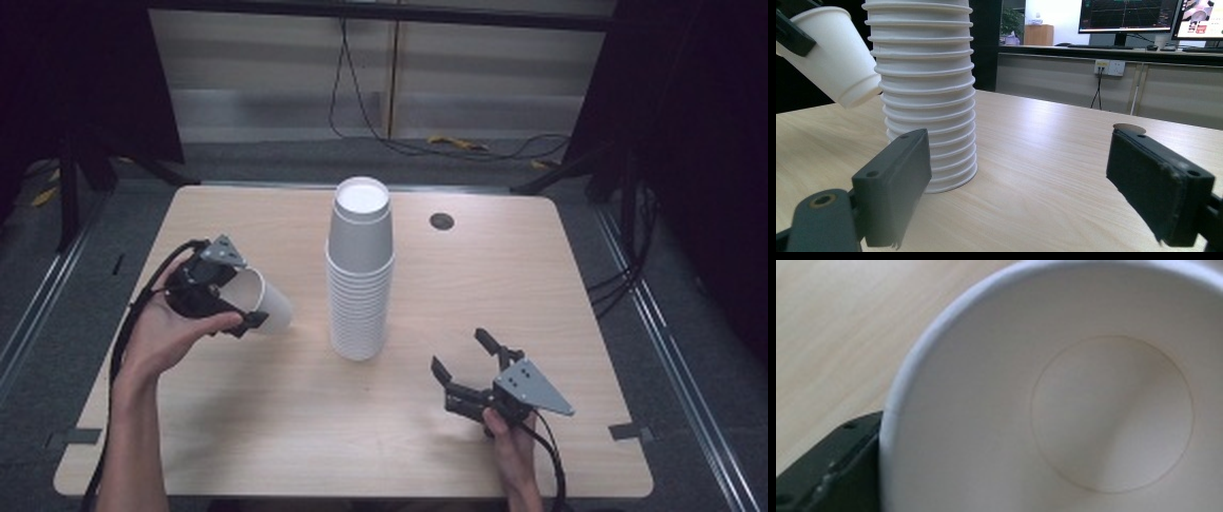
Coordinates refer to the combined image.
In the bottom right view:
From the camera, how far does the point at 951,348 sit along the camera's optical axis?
0.271 feet

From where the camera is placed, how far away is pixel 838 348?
0.895 ft

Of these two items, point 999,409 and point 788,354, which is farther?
point 788,354

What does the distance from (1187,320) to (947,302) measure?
212 millimetres

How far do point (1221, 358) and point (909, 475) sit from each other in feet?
0.217

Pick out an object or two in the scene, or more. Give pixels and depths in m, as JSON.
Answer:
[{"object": "held cup", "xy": [1116, 453], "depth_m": 0.109}]

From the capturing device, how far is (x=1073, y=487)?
11.2 cm

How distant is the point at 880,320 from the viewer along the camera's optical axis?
0.278m

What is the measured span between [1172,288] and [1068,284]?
0.060 ft

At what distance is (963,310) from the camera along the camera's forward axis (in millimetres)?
78

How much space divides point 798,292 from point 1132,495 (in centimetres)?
26.5

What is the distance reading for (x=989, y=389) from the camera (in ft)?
0.315

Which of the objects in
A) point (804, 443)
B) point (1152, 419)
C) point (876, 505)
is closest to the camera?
point (876, 505)

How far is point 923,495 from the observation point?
0.293 ft

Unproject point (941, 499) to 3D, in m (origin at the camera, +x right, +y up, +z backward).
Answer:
(-0.012, -0.024, -0.092)

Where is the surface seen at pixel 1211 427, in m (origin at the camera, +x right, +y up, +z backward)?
(0.049, -0.010, -0.094)

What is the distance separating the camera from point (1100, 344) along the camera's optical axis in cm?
9.9

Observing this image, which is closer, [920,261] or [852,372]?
[852,372]
